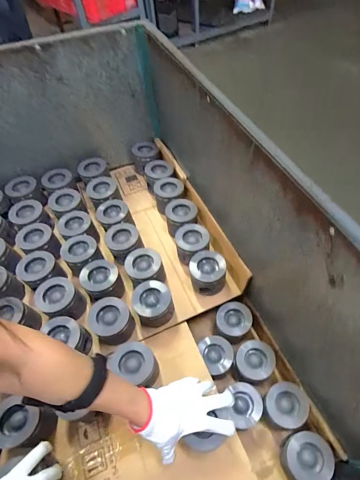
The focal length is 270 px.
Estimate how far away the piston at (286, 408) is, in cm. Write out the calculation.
Edges: (286, 381), (287, 430)
Actual span ≈ 11.0 cm
Span in pixels = sqrt((287 - 286)^2 + (430 - 381)^2) = 49 px
Depth = focal length * actual span / span in pixels = 270 * 11.0 / 49 = 60.6 cm
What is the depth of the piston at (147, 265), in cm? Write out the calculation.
Edges: (123, 267), (164, 267)
Actual span ≈ 10.2 cm
Span in pixels = 164 - 123 = 41 px
Depth = focal length * actual span / span in pixels = 270 * 10.2 / 41 = 67.2 cm
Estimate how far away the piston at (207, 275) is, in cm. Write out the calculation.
Edges: (207, 250), (207, 295)
Actual span ≈ 11.6 cm
Span in pixels = 295 - 250 = 45 px
Depth = focal length * actual span / span in pixels = 270 * 11.6 / 45 = 69.6 cm
